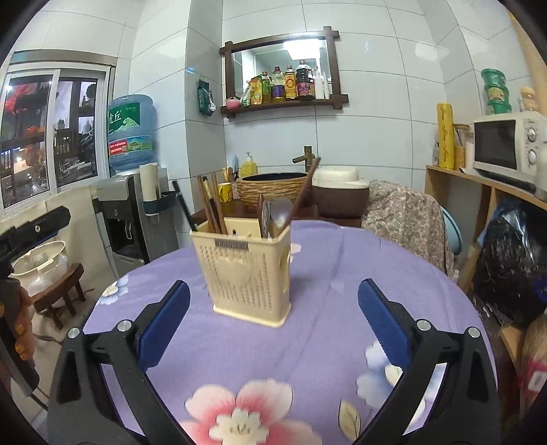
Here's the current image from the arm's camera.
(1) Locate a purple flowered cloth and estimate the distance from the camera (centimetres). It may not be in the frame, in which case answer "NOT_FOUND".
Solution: (318, 342), 26.8 cm
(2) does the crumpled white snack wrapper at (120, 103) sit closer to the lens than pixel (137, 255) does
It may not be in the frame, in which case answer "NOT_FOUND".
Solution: NOT_FOUND
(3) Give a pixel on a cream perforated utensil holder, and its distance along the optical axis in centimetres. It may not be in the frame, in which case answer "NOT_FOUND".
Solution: (244, 274), 28.6 cm
